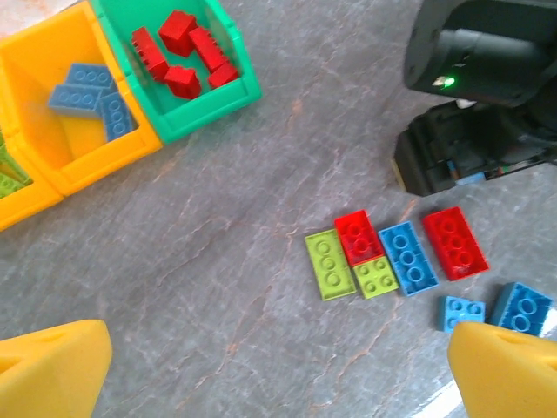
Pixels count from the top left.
[request] Making a two-panel strip of the blue brick @ 416,276 and the lime brick @ 332,269 arranged as they are in the photo, which panel goes on the right, the lime brick @ 332,269 or the blue brick @ 416,276?
[reply] the blue brick
[request] To move the blue brick @ 416,276 to the centre of the picture, should it be slid left or right?
[reply] left
